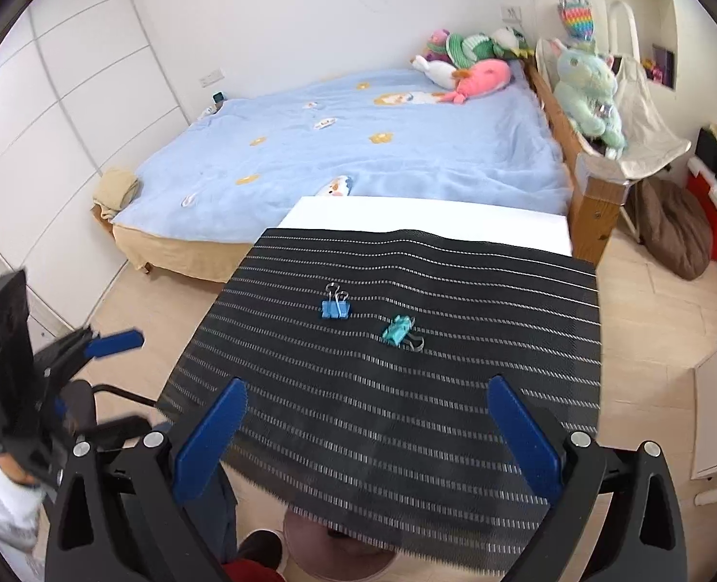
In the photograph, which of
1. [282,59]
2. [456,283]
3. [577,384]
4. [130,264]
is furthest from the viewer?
[130,264]

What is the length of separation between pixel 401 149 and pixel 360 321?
1.680ft

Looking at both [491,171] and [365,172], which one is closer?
[491,171]

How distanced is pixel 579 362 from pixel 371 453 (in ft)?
0.610

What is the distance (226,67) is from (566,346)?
2193 mm

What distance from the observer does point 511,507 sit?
0.144 meters

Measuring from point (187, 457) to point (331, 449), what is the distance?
167 mm

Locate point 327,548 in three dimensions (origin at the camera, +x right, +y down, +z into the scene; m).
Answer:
(-0.067, 0.520, 0.430)

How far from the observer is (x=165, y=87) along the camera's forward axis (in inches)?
60.39

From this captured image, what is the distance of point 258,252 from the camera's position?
40.0cm

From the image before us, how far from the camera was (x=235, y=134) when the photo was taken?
116.9 centimetres

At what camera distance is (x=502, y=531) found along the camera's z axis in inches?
5.29

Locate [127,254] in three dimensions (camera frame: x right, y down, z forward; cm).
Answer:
(-123.7, -19.9, 123.0)

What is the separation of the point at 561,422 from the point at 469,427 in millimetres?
76

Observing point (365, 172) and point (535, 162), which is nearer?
point (535, 162)

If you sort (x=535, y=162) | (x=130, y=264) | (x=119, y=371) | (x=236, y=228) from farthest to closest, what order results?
1. (x=130, y=264)
2. (x=119, y=371)
3. (x=236, y=228)
4. (x=535, y=162)

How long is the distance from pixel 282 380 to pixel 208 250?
2.123 ft

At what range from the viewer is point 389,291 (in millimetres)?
287

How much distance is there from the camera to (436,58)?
3.090ft

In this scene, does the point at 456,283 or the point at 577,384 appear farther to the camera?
the point at 456,283

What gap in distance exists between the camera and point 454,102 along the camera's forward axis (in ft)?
2.636

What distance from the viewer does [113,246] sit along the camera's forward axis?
152.2 cm

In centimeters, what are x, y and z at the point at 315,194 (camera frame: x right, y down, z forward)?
(-8.8, -19.7, 58.3)
